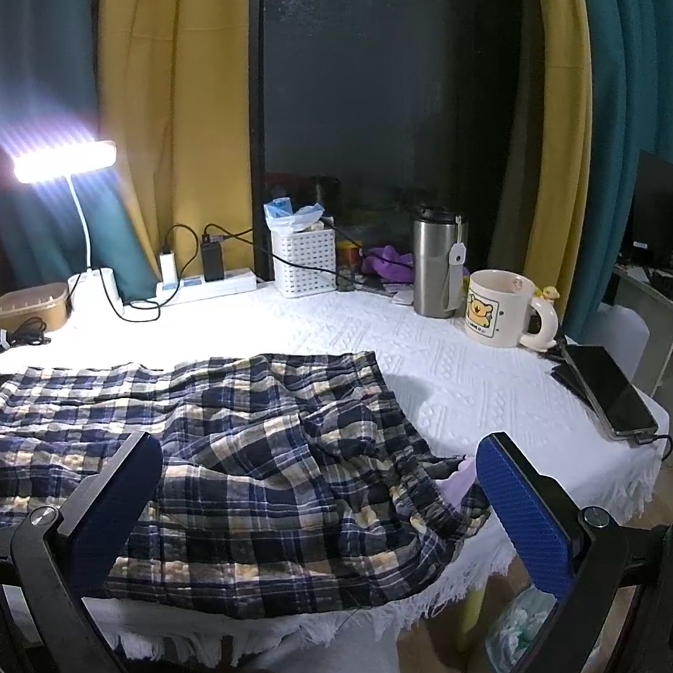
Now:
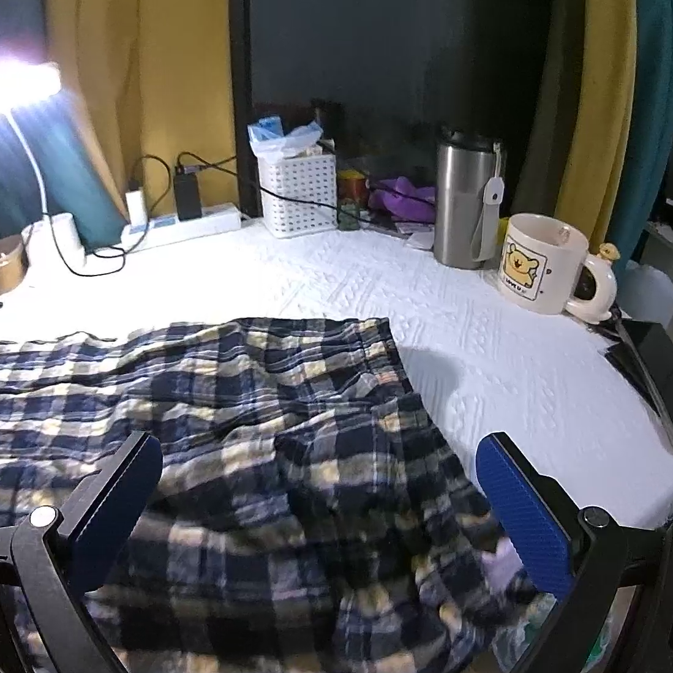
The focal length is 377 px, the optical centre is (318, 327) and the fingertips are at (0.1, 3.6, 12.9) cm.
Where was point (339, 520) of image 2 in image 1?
[340, 463]
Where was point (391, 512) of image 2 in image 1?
[373, 457]
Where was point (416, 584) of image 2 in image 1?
[393, 504]
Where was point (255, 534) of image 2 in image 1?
[286, 474]
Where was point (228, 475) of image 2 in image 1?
[269, 437]
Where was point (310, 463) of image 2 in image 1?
[320, 434]
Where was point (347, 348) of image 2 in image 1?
[344, 371]
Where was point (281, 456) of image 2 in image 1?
[303, 425]
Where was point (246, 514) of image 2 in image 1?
[281, 459]
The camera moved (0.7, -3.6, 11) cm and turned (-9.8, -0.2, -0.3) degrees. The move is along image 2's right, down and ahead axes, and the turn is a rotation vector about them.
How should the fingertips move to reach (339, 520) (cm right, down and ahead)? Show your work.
Same point in image 1: (340, 463)
Lens distortion: too large to triangulate
Depth ~ 15.1 cm
Right of the camera ~ 0.9 cm
Down from the camera ~ 8.5 cm
Offset = (right, down, depth) - fingertips = (0.9, 8.5, 15.1) - (0.1, 3.6, 12.9) = (0.8, 4.9, 2.2) cm
Would the fingertips close on that exact spot? no
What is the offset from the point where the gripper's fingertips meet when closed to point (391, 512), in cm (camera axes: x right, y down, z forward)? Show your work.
Same point in image 1: (373, 457)
Lens distortion: too large to triangulate
Depth ~ 15.3 cm
Right of the camera ~ 3.2 cm
Down from the camera ~ 8.3 cm
Offset = (right, down, depth) - fingertips = (3.2, 8.3, 15.3) - (0.1, 3.6, 12.9) = (3.1, 4.7, 2.4) cm
Would the fingertips close on that exact spot? no
